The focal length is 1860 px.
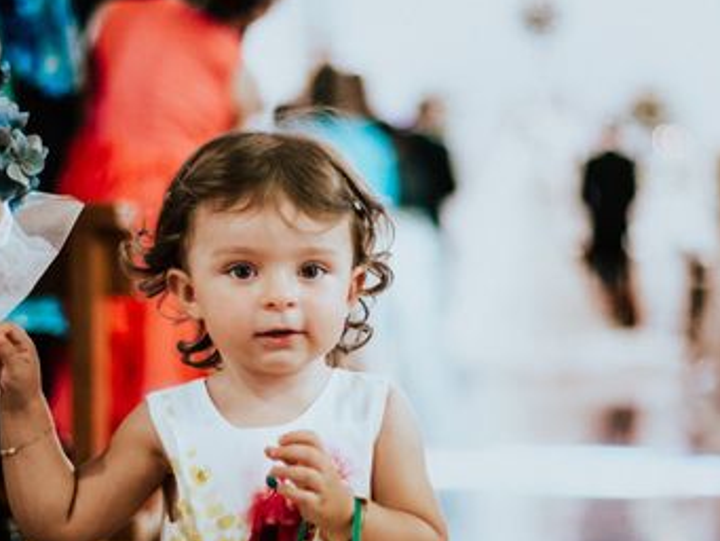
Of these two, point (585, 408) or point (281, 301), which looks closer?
point (281, 301)

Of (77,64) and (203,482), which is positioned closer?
(203,482)

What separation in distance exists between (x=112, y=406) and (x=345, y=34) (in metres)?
13.3

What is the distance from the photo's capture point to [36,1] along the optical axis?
2.95 metres

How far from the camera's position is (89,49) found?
4030 millimetres

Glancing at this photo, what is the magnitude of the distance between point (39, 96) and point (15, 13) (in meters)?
0.81

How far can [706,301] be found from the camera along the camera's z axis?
1331cm

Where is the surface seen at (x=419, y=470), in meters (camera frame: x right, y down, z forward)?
(0.06, 0.20, 1.90)

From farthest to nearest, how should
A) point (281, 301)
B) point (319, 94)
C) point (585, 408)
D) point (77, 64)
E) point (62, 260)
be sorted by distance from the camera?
point (585, 408) > point (319, 94) > point (77, 64) > point (62, 260) > point (281, 301)

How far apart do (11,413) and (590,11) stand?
50.7ft

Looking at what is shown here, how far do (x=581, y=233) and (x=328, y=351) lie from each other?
44.8 ft

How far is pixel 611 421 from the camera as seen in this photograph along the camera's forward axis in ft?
29.0

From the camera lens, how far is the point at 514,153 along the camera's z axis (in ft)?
53.2

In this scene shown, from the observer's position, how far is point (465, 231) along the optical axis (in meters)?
15.8

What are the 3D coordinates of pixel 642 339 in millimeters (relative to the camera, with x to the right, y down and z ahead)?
(2341, 567, 15358)

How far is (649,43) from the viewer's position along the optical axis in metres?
16.9

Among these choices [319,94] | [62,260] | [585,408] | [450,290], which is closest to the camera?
[62,260]

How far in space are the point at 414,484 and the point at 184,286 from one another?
12.5 inches

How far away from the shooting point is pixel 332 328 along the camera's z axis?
6.15 ft

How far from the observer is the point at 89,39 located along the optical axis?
13.3 ft

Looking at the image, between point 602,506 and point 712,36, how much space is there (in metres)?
11.6

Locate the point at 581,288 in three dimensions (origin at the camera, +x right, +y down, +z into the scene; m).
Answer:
(1.81, 0.15, 15.18)

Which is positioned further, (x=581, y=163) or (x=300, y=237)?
(x=581, y=163)
